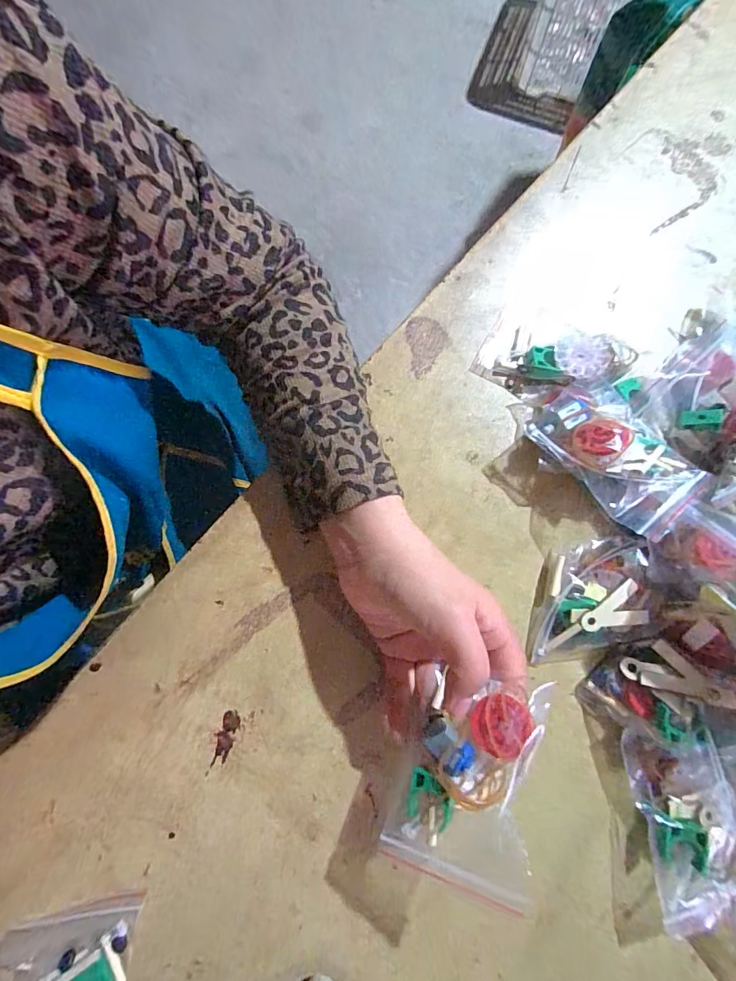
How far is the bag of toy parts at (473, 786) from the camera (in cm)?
24.2
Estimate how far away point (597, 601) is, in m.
0.292
